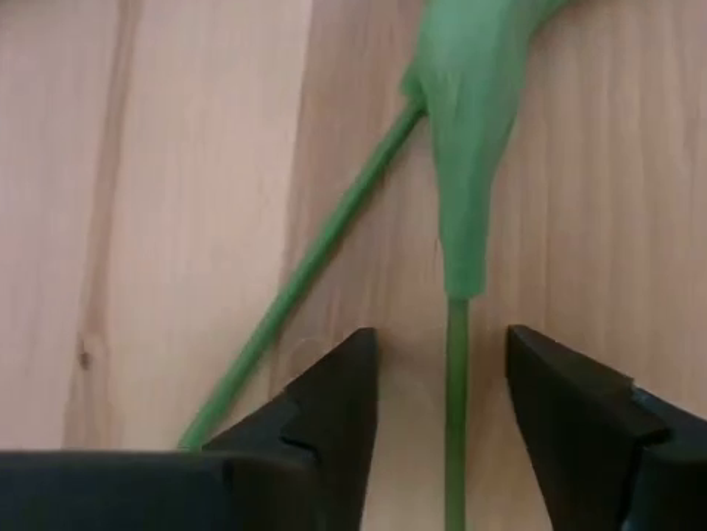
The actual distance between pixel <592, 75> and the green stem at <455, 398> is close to 3.5 inches.
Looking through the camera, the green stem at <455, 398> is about 4.5 inches away.
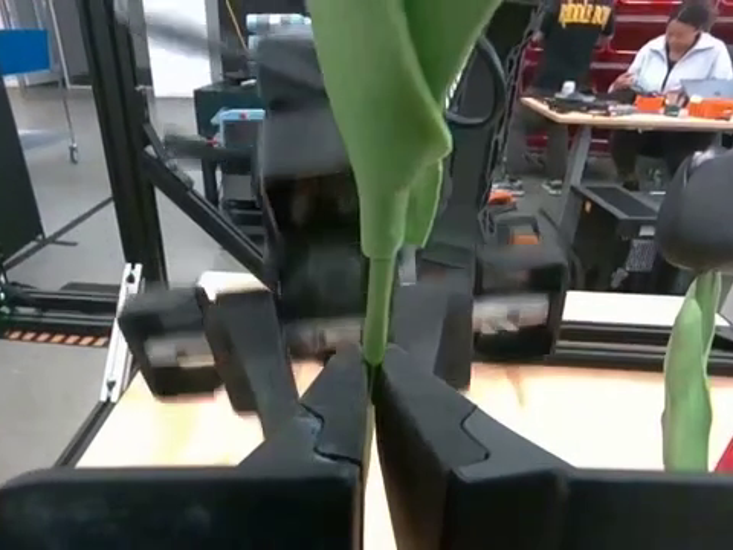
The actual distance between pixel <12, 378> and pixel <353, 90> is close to 82.6 inches.
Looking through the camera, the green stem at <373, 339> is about 3.9 inches away.
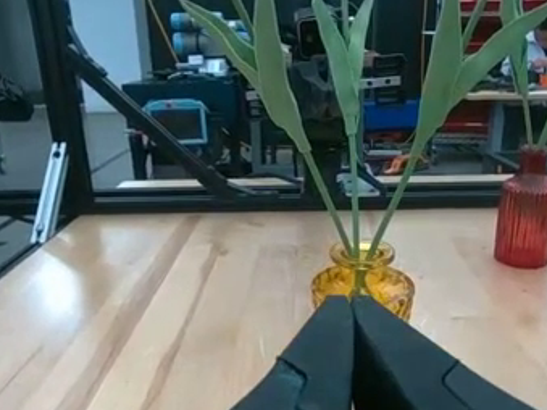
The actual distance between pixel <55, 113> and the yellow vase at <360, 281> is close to 22.1 inches.
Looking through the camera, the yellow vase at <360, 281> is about 13.8 inches away.
